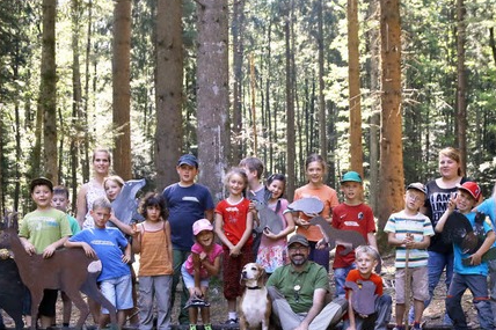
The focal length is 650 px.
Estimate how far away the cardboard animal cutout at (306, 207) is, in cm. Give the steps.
Opposite edges: (290, 203), (322, 211)
Actual size ≈ 34.5 cm
Apparent size = sqrt((322 - 290)^2 + (211 - 203)^2) = 33 px
Depth = focal length * actual size / apparent size = 650 * 34.5 / 33 = 679.5 cm
